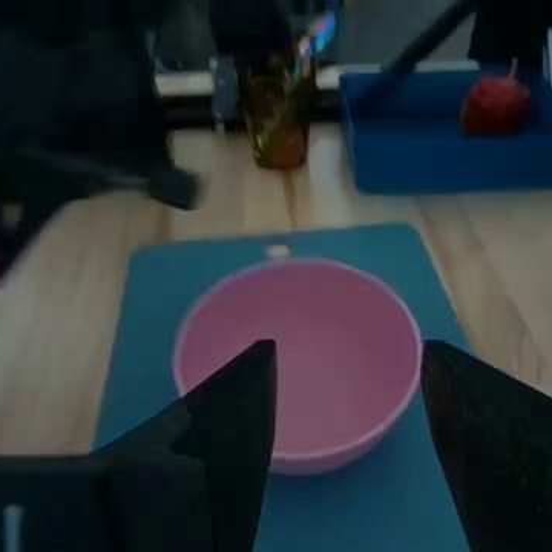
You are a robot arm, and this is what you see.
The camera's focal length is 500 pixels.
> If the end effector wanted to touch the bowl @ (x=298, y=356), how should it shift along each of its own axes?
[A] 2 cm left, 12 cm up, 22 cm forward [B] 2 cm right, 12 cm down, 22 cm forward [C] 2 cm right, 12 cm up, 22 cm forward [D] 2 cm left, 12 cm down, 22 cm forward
D
